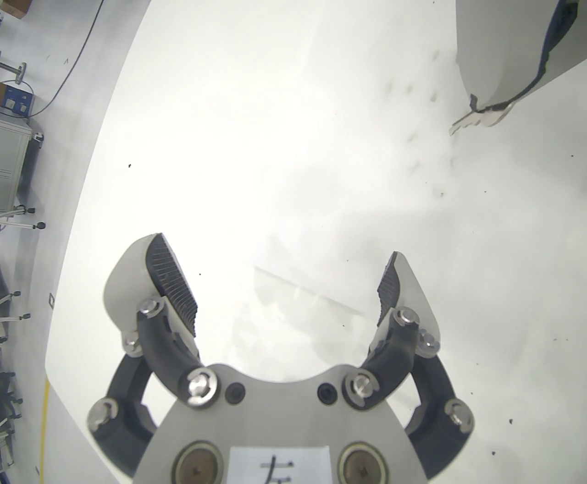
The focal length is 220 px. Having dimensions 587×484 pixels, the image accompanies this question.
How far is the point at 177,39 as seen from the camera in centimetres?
23.1

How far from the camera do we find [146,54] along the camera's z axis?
0.250 m

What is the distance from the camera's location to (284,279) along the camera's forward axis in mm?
182

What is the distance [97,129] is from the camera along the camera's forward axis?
1553 millimetres

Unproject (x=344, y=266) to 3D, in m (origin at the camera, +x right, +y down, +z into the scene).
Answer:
(0.044, 0.018, 0.164)

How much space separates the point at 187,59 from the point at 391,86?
214 millimetres

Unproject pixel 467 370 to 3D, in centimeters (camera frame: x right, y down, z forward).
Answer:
(12.0, 8.5, 13.6)

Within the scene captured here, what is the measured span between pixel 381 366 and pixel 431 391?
0.069ft

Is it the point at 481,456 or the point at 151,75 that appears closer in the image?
the point at 481,456

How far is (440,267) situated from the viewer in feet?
0.463

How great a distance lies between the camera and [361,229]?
0.523ft

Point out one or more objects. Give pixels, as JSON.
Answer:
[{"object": "key", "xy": [479, 119]}]

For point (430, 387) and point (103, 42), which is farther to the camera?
point (103, 42)

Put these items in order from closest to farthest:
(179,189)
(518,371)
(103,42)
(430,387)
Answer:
(430,387)
(518,371)
(179,189)
(103,42)

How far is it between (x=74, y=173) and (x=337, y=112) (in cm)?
236.2

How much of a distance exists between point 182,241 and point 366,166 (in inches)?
7.32

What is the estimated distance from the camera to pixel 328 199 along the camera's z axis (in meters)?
0.168

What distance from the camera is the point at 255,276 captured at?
0.630ft
